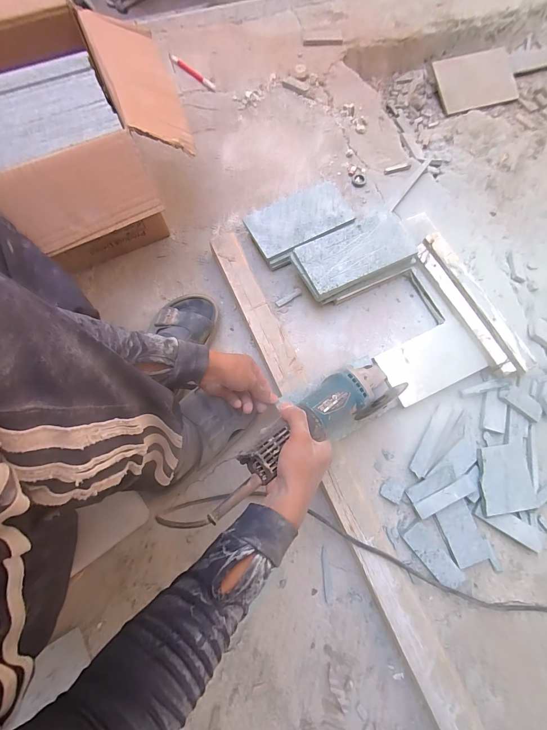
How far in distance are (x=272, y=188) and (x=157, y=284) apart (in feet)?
1.053

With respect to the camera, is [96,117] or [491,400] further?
[491,400]

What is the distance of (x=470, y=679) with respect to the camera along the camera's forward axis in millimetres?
461

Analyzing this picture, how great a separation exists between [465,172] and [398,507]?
2.654 feet

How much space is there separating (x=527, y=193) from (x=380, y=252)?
523mm

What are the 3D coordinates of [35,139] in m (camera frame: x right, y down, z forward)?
(-0.325, -0.307, 0.440)

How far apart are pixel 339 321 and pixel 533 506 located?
16.88 inches

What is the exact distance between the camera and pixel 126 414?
0.220 meters

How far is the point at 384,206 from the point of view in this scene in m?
0.665

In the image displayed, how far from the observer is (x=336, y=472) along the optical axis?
19.28 inches

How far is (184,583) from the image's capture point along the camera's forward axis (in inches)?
11.78

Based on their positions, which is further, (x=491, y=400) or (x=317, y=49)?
(x=317, y=49)

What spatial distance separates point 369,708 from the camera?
44.7 cm

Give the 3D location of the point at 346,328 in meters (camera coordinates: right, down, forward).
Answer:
(0.136, -0.069, 0.604)

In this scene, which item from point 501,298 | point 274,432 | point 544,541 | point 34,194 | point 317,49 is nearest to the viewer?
point 274,432

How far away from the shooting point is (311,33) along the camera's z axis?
2.742ft

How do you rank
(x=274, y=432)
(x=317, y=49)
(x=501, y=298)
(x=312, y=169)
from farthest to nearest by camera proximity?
(x=317, y=49), (x=312, y=169), (x=501, y=298), (x=274, y=432)

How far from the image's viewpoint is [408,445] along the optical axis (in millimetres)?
541

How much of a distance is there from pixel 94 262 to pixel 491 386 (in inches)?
29.77

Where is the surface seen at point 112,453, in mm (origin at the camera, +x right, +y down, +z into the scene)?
(-107, 59, 214)

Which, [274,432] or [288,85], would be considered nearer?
[274,432]

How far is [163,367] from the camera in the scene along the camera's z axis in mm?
382

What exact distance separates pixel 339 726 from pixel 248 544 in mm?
366
